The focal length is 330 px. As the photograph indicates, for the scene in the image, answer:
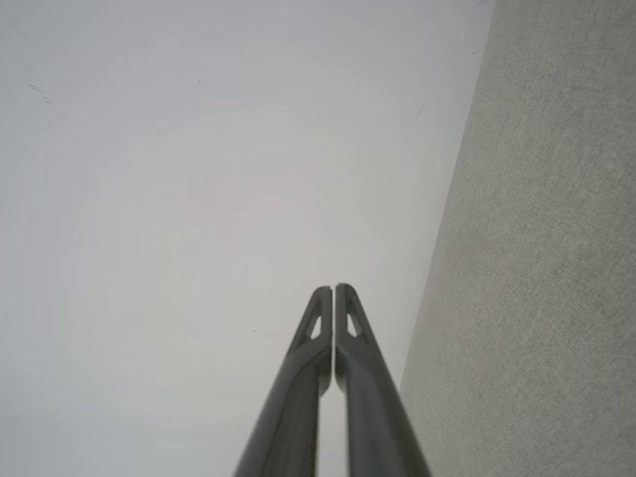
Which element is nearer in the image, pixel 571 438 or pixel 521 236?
pixel 571 438

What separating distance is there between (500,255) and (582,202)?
0.089 metres

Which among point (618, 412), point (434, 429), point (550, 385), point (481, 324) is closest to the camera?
point (618, 412)

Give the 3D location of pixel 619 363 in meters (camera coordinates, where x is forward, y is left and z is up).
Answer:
(0.146, -0.145, -0.060)

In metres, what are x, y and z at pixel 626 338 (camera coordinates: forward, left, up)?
(0.143, -0.145, -0.047)

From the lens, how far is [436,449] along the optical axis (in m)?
0.384

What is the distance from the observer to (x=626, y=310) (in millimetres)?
144

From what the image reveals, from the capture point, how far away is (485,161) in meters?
0.290

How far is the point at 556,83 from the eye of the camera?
196 mm

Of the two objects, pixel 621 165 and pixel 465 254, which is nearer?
pixel 621 165

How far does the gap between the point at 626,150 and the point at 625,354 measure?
0.096 metres

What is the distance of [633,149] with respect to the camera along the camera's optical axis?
0.141m

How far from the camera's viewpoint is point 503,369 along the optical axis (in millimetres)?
242

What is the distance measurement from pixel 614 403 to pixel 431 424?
0.990ft

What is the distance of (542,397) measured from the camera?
0.649 feet

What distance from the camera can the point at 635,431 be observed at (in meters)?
0.139

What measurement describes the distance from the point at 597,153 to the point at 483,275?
141 mm

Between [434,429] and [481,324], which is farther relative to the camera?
[434,429]

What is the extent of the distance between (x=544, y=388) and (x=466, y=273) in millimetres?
133

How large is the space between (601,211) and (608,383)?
0.087m

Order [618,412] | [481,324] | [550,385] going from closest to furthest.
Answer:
1. [618,412]
2. [550,385]
3. [481,324]

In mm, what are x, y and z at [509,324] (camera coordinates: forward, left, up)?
(236, -143, -64)

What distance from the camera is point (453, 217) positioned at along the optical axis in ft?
1.193
